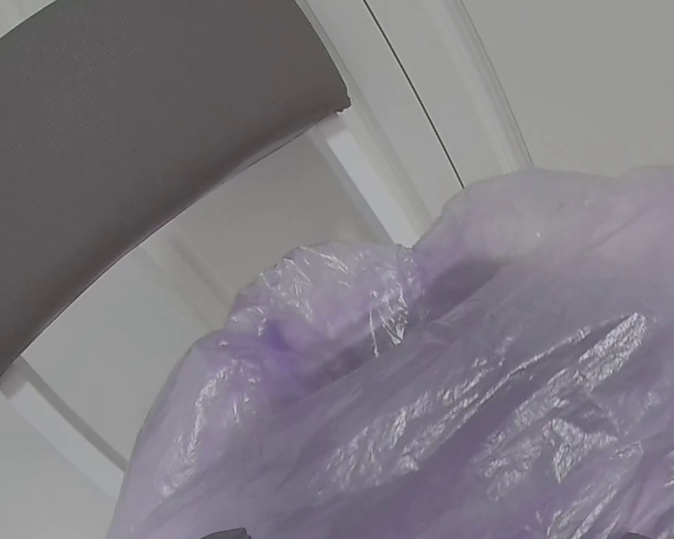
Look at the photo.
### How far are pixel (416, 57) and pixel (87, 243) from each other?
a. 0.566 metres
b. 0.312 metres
b. 0.312 metres

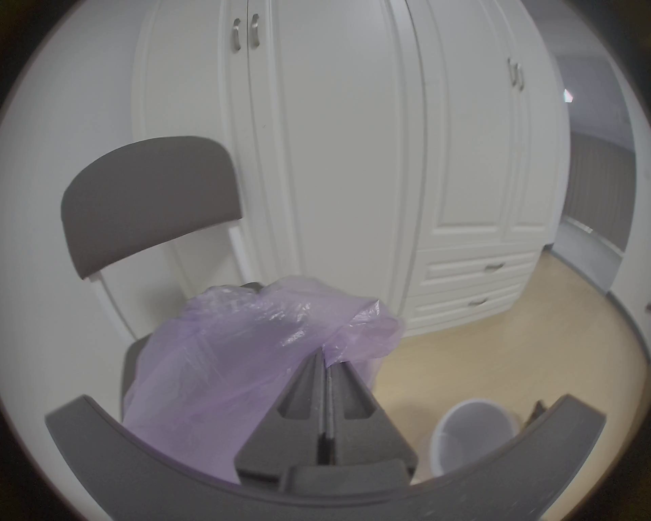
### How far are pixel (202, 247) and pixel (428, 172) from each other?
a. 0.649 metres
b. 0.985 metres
a. 0.649 metres

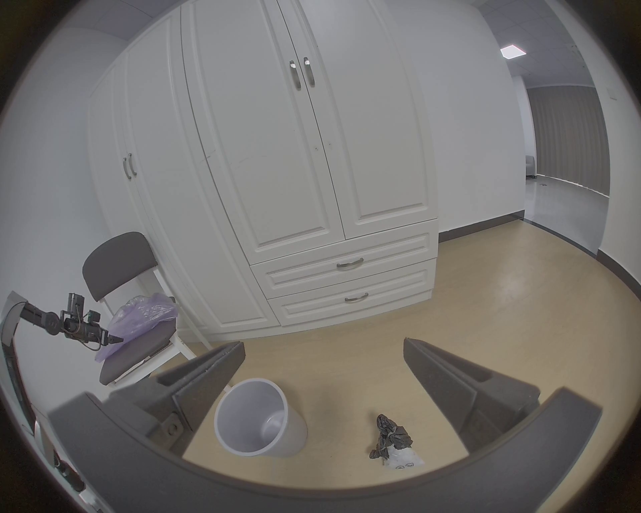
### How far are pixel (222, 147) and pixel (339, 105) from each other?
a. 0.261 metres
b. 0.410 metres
b. 0.410 metres

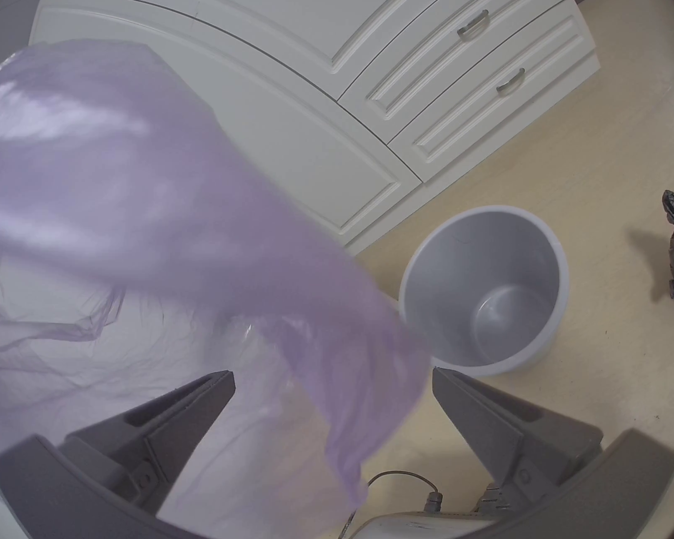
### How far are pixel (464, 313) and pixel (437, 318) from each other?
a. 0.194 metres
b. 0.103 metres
b. 0.103 metres

